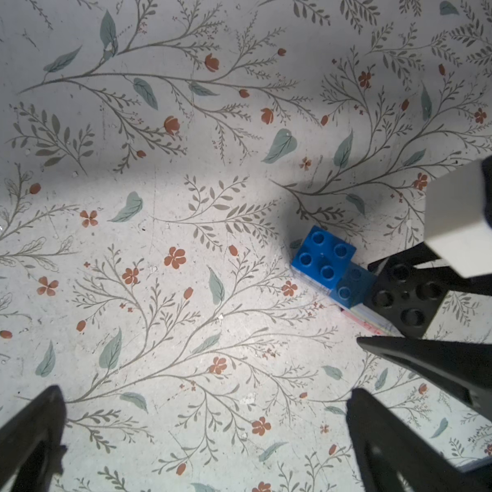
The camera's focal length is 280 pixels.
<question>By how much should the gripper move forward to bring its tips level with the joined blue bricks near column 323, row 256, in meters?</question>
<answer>0.100 m</answer>
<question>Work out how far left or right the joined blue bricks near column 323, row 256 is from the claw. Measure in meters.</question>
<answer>right: 0.074 m</answer>
